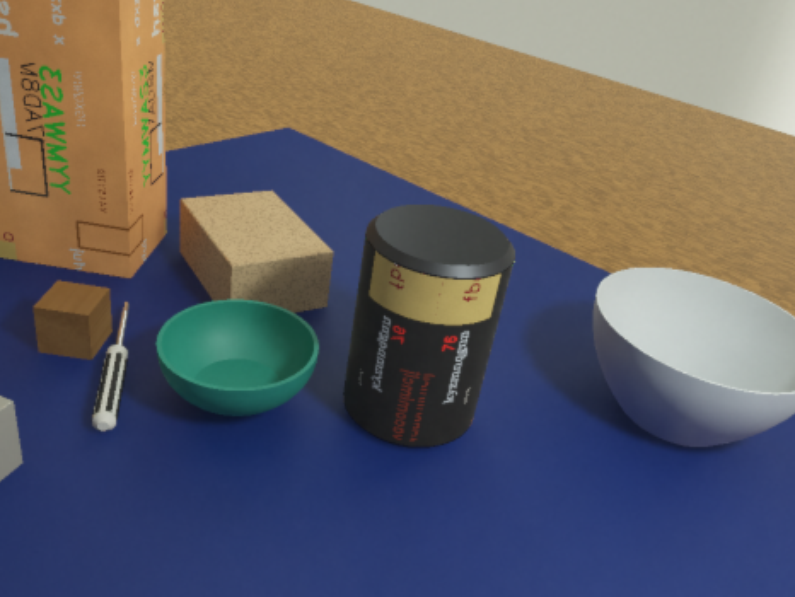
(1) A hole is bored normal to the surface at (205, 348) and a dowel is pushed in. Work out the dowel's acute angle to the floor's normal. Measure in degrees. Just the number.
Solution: 46
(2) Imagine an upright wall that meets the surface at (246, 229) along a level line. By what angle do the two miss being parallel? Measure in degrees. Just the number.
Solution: 90
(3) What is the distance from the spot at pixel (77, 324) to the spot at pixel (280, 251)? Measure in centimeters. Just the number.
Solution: 13
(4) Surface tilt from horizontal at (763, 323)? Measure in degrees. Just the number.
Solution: 78
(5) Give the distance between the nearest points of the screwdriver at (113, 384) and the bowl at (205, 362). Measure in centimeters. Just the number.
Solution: 2
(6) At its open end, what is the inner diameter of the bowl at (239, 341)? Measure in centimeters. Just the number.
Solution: 8
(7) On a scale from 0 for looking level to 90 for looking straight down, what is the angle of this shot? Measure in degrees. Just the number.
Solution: 30
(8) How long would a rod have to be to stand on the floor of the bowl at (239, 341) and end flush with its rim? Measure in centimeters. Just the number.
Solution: 3
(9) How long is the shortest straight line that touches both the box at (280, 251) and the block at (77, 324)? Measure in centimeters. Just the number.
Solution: 7
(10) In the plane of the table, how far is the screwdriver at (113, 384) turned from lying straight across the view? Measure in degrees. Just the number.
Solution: 78
